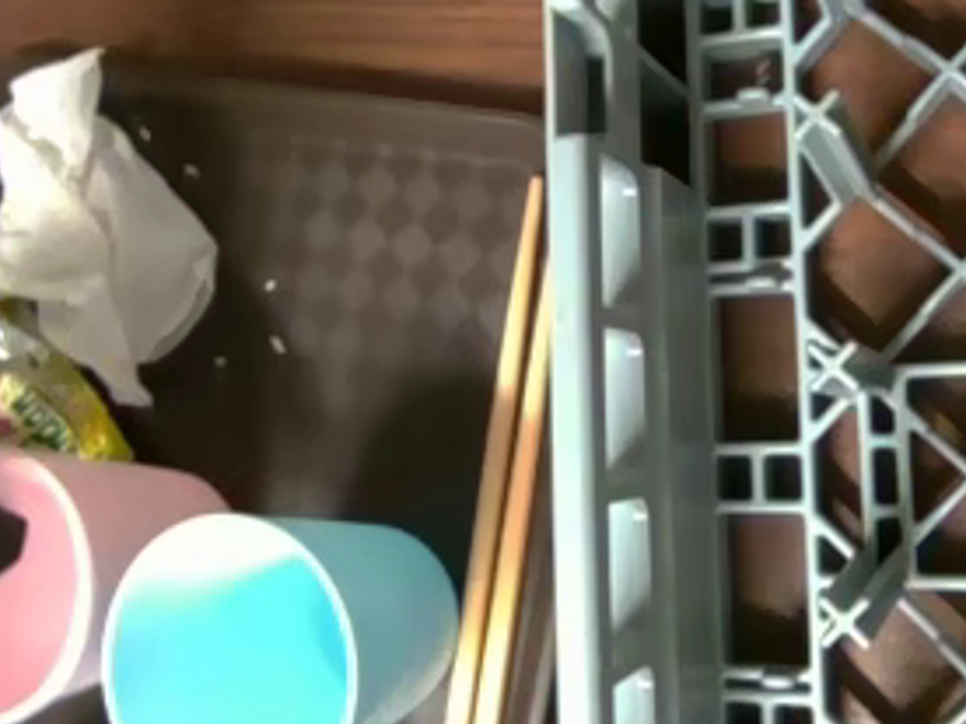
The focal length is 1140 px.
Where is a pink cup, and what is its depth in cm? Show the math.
Location: (92, 508)
Edge pixels: (78, 459), (78, 687)
Size in the image = 687 - 459 = 228 px
Actual size: about 6.2 cm
Distance = focal length * actual size / size in the image = 1140 * 6.2 / 228 = 31.0 cm
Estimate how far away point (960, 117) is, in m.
0.311
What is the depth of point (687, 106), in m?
0.324
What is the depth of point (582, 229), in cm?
25.0
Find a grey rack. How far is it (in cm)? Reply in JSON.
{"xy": [684, 715], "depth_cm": 28.7}
